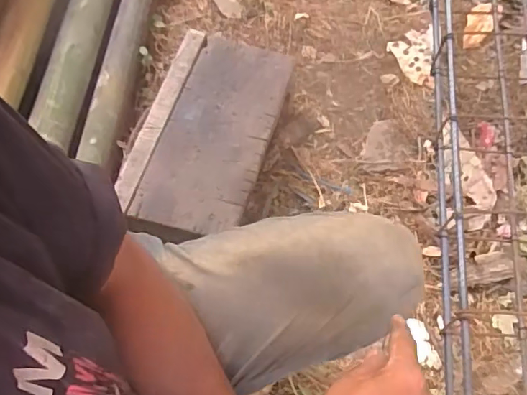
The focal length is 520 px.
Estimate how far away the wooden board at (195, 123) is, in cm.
80.4
